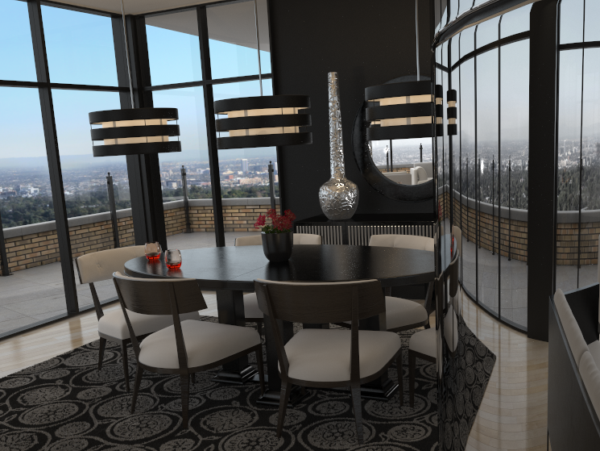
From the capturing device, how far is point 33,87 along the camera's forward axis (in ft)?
20.2

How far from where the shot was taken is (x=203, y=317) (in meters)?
6.02

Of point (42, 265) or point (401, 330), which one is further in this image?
point (42, 265)

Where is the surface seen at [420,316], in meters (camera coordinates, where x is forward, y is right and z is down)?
(4.26, 0.73, 0.55)

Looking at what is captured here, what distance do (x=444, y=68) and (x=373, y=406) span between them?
3558mm

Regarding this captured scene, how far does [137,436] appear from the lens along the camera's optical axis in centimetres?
354

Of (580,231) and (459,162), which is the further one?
(459,162)

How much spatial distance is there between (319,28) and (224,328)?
344 cm

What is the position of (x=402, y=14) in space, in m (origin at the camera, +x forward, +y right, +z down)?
(6.08, 0.85, -1.74)

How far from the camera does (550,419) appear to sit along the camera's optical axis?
0.94 feet

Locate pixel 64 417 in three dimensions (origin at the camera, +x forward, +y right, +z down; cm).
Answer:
(386, -131, 106)

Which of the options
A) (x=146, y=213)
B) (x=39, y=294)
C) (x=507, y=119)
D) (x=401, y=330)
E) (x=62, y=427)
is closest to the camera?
(x=507, y=119)

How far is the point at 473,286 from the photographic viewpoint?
0.35 metres

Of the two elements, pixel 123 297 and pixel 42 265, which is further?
pixel 42 265

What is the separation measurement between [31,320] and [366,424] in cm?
366

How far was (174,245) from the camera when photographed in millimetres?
7387

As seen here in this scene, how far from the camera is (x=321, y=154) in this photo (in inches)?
258

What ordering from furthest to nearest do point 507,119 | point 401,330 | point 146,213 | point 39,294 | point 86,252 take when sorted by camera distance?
point 146,213
point 86,252
point 39,294
point 401,330
point 507,119

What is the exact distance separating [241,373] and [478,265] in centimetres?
406

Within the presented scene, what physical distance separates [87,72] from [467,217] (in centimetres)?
684

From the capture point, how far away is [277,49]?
21.7ft

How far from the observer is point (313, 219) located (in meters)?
6.25

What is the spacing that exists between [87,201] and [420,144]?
3.10 m
